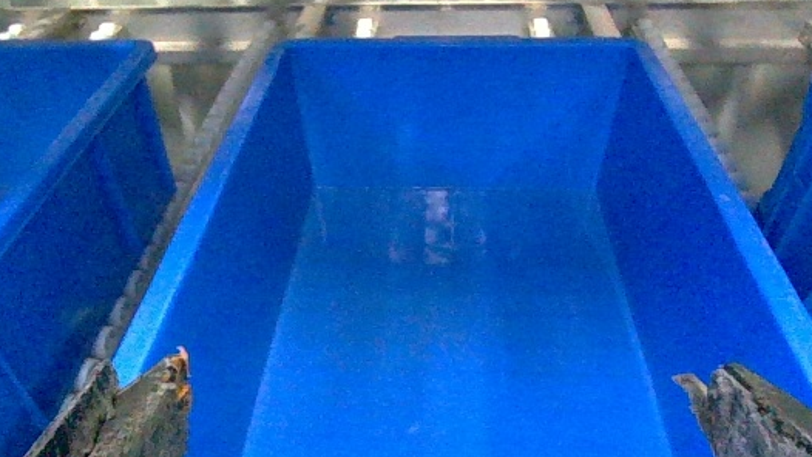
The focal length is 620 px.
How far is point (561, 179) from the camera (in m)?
0.708
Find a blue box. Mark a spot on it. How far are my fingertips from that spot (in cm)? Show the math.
Where the fingertips would meet: pixel (449, 378), depth ≈ 10.0 cm
Blue box: pixel (453, 257), depth ≈ 63.6 cm
Forward = object depth − fingertip depth = 63.6 − 10.0 = 53.6 cm
Right of the fingertips ≈ 4.6 cm
Down from the fingertips ≈ -0.6 cm
Straight-line distance = √(forward² + right² + down²) = √(53.6² + 4.6² + (-0.6)²) = 53.8 cm
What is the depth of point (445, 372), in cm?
52.4
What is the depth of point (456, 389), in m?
0.511
